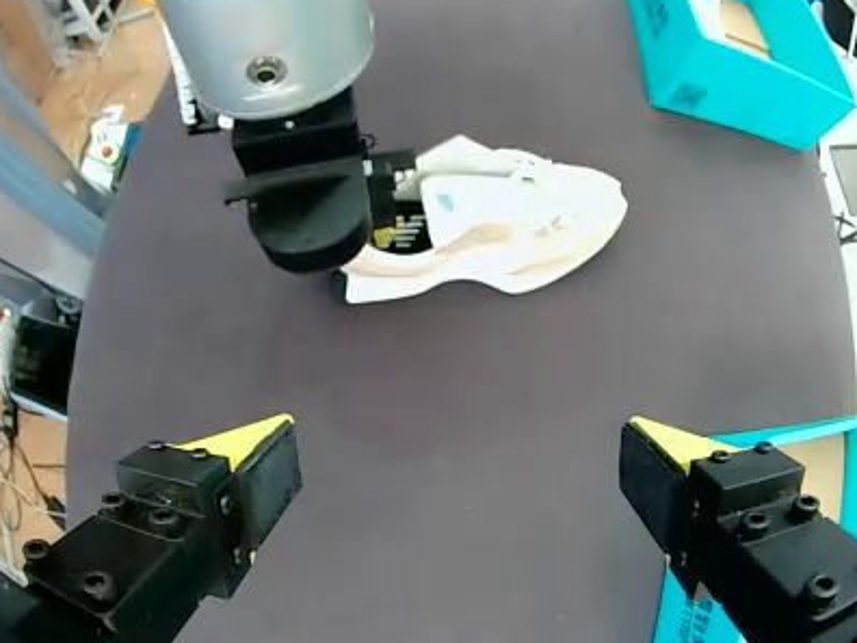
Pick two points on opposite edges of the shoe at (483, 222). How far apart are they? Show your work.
True span: about 12.5 cm
Edges: (479, 145), (487, 285)
Span in pixels = sqrt((487 - 479)^2 + (285 - 145)^2) = 140 px
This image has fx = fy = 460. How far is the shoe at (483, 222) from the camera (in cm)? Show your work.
Distance from the camera = focal length * true span / span in pixels = 460 * 12.5 / 140 = 41.1 cm
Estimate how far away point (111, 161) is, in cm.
83.8
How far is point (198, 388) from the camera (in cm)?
37.0
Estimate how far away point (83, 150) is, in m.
1.22
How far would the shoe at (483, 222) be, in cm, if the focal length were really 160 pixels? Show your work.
Distance from the camera = focal length * true span / span in pixels = 160 * 12.5 / 140 = 14.3 cm
